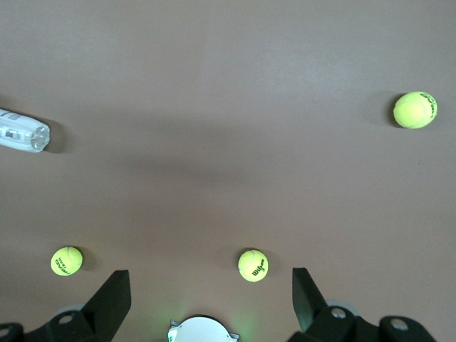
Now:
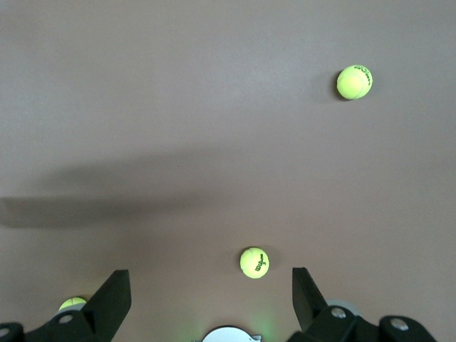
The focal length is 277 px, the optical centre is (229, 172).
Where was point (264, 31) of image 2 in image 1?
[332, 30]
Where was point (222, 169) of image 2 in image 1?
[247, 164]
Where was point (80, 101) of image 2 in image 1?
[122, 56]
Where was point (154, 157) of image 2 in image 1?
[181, 132]
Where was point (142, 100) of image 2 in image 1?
[184, 72]
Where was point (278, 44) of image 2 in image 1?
[343, 48]
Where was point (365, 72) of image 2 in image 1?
[431, 102]
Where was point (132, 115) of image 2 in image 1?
[170, 84]
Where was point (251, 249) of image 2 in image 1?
[254, 252]
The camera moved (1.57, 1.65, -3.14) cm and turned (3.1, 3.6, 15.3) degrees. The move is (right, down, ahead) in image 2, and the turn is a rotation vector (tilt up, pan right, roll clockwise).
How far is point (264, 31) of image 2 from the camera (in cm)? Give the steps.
In image 1: (332, 30)
Lens distortion: small
Corrected for the turn = (332, 30) rotated by (-3.1, -3.6, -15.3) degrees = (273, 32)
Shift in x = 273 - 264 = 9 px, too small to triangulate
Depth ≈ 57.2 cm
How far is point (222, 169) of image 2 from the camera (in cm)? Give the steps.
In image 1: (247, 164)
Lens distortion: small
Corrected for the turn = (247, 164) rotated by (-3.1, -3.6, -15.3) degrees = (229, 177)
Shift in y = 177 - 169 = 8 px, too small to triangulate
Depth ≈ 63.7 cm
